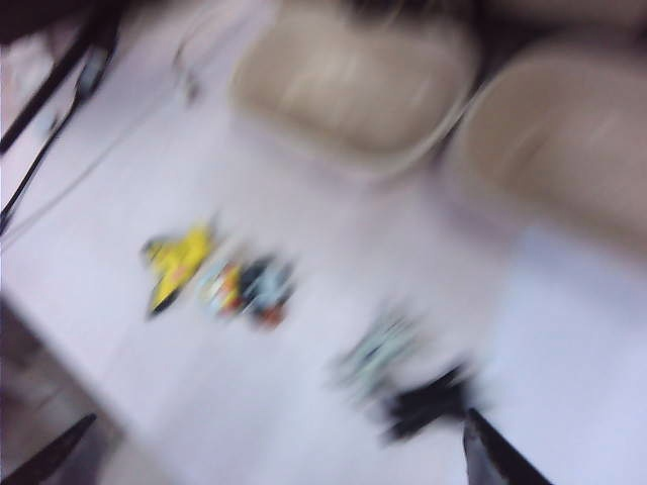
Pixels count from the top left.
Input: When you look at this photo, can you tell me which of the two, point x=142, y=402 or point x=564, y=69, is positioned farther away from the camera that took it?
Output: Point x=142, y=402.
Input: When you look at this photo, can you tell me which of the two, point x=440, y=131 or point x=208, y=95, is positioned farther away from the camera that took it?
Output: Point x=208, y=95.
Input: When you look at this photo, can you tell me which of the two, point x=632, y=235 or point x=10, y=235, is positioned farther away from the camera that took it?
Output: Point x=10, y=235.
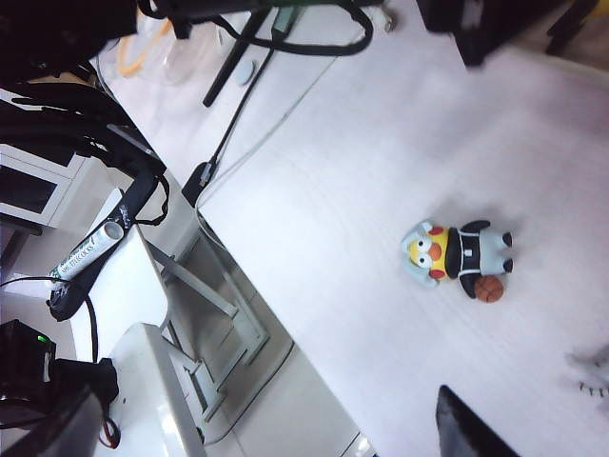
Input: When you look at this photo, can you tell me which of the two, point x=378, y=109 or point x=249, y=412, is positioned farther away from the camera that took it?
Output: Point x=249, y=412.
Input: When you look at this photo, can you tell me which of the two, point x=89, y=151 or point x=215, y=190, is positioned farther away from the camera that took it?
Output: Point x=89, y=151.
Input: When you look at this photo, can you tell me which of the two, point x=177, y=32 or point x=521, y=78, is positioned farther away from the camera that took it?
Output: Point x=521, y=78.
